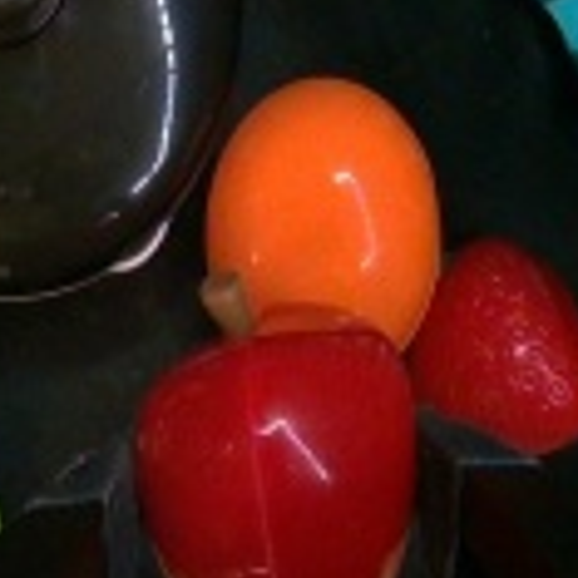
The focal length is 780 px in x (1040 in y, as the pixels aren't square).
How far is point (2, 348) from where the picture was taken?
0.686ft

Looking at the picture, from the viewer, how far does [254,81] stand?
23.2 centimetres

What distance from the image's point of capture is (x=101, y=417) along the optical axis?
21.4 cm

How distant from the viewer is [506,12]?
24.9 centimetres
